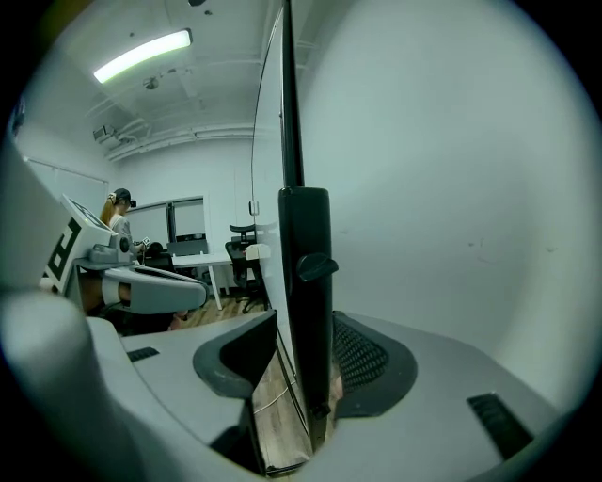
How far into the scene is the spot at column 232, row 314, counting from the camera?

5.8ft

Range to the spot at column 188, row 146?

6.6ft

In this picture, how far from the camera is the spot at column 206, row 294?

0.4ft

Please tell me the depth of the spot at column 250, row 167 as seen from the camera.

7.9ft

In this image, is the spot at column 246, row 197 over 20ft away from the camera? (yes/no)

No

